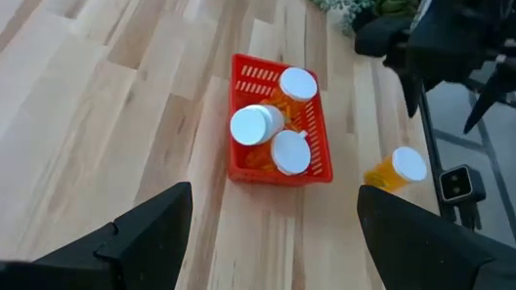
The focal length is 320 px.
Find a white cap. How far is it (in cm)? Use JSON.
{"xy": [408, 163], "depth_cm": 37.8}
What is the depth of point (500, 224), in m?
1.786
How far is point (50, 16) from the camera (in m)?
0.377
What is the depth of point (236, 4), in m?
0.507
